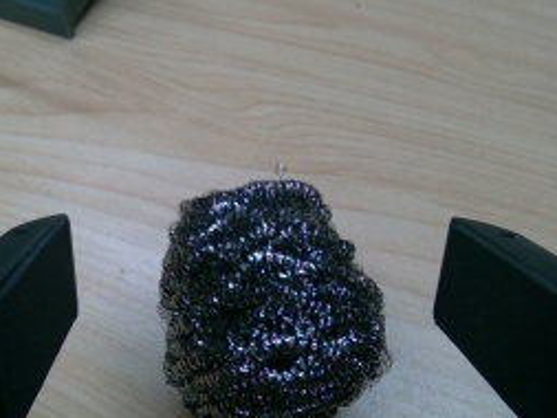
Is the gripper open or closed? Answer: Open.
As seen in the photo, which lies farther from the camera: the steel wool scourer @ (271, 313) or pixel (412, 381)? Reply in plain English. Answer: Pixel (412, 381) is deeper.
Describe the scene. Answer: A shiny, dark metallic scourer made of curly wire sits on a light wood-grain surface between two black gripper fingers. Part of a dark green object is visible in the top left corner.
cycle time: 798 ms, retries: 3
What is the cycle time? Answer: The cycle time is 798 ms.
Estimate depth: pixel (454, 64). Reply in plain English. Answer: It's roughly 9.4 inches from the lens.
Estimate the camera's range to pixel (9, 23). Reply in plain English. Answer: I'd estimate 9.0 inches.
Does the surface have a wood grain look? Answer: Yes, it has a light wood grain look.
